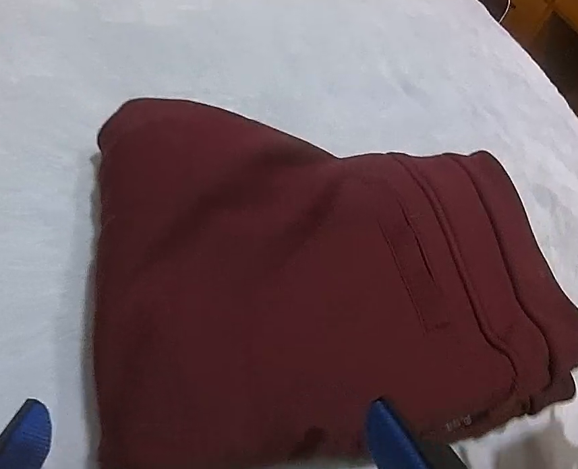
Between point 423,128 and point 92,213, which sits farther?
point 423,128

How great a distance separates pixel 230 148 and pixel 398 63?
345 millimetres

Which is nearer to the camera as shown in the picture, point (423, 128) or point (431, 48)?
point (423, 128)

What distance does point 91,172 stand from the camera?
9.77 inches

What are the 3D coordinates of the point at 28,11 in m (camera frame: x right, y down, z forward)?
(-0.263, -0.256, 0.342)

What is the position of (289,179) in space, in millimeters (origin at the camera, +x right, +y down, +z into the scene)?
(1, -32, 241)

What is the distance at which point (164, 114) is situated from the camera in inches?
9.84

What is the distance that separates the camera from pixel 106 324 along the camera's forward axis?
17.7cm

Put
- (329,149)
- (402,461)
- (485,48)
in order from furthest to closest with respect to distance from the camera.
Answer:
(485,48)
(329,149)
(402,461)

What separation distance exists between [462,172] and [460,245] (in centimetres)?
6.7

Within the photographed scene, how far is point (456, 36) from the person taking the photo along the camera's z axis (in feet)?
2.096

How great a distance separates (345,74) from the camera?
0.422m

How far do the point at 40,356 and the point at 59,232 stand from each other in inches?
3.06

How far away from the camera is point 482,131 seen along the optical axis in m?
0.450

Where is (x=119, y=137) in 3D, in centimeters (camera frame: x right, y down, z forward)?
(-10.2, -6.2, 24.0)

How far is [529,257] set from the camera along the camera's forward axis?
0.241 m

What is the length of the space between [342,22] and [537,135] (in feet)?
1.020

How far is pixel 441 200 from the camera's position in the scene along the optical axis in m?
0.256

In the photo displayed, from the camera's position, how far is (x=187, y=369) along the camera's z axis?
0.168 meters

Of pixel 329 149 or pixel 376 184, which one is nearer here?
pixel 376 184

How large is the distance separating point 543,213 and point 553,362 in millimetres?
258

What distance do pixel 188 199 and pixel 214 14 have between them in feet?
1.021

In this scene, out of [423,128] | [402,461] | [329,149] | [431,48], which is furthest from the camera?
[431,48]
